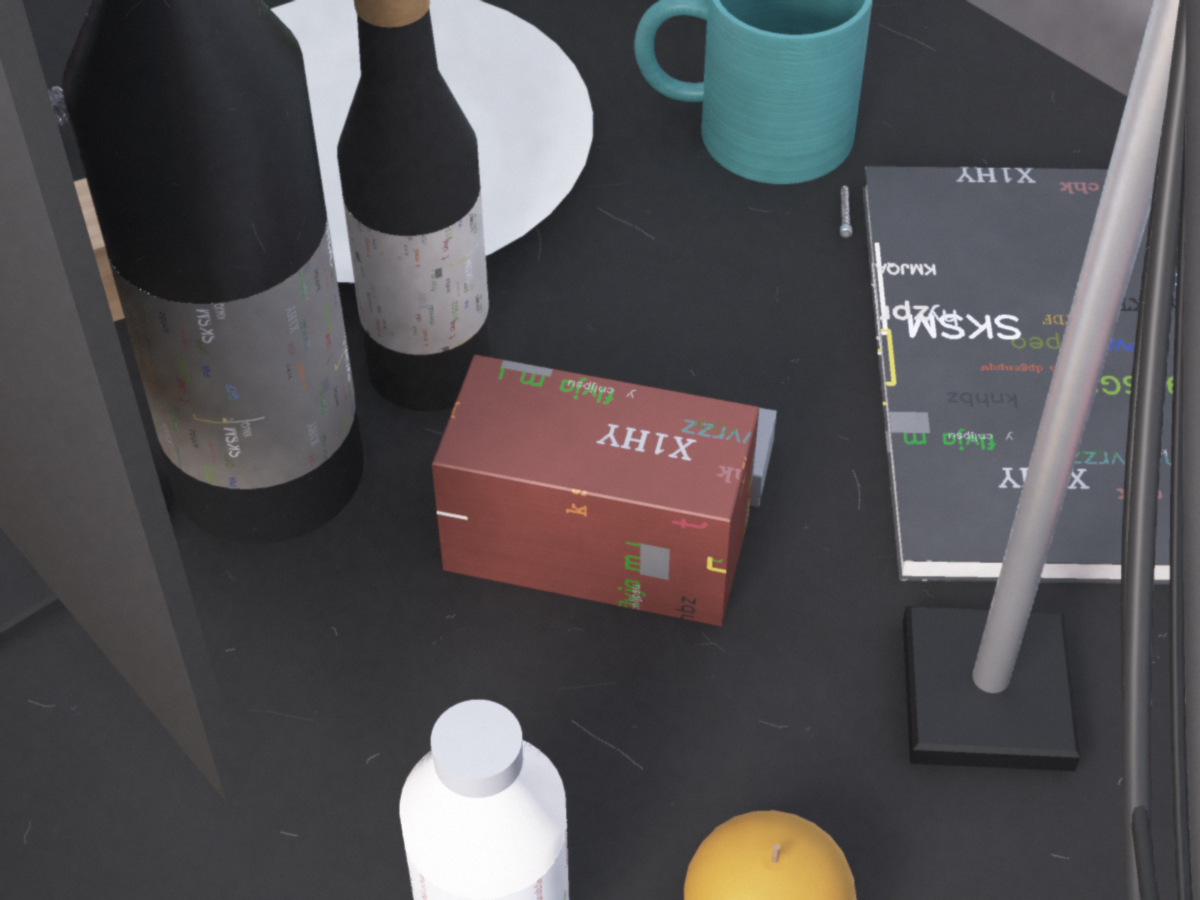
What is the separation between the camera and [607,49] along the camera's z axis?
3.562 ft

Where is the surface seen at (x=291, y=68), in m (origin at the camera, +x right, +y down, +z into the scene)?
(-0.112, -0.139, 0.711)

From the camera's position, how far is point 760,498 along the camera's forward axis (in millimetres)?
884

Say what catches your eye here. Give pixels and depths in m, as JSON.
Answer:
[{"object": "box", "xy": [595, 488], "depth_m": 0.794}, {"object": "bottle", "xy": [484, 812], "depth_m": 0.649}]

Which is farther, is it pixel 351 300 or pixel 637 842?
pixel 351 300

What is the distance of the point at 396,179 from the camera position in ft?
2.653

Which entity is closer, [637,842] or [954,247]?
[637,842]

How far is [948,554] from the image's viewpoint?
84.8cm

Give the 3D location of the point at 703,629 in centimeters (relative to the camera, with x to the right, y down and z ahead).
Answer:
(4.5, 7.7, 84.1)

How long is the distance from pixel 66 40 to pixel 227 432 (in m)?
0.385

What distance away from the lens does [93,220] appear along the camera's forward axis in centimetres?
93.0

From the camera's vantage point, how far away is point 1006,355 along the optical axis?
92.1cm

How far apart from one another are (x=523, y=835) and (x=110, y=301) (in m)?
0.410

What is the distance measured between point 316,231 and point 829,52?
31.3 cm

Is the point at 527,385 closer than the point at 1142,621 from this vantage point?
No

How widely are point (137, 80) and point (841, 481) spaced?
1.222ft

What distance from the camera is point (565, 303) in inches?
37.93

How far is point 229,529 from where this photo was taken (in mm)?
865
